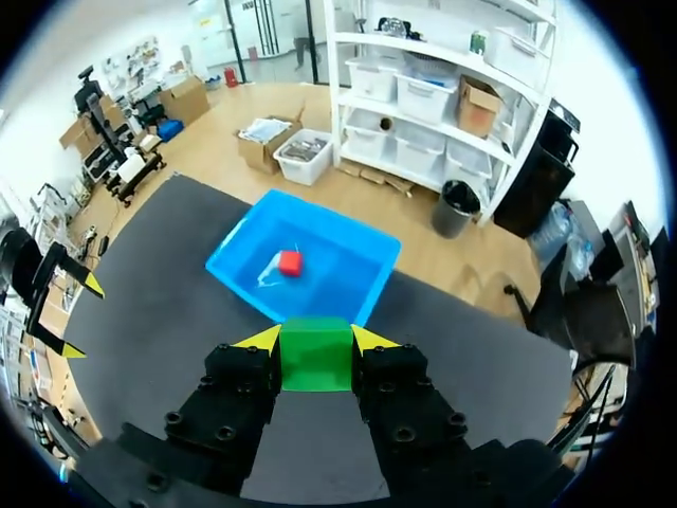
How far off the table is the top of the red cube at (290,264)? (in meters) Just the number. 0.031
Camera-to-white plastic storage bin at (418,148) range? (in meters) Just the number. 1.119
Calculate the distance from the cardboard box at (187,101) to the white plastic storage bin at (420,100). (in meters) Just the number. 2.742
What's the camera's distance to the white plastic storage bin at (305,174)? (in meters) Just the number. 1.382
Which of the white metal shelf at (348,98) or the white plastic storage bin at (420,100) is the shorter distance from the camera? white plastic storage bin
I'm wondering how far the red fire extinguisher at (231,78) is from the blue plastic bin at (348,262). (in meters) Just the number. 3.906
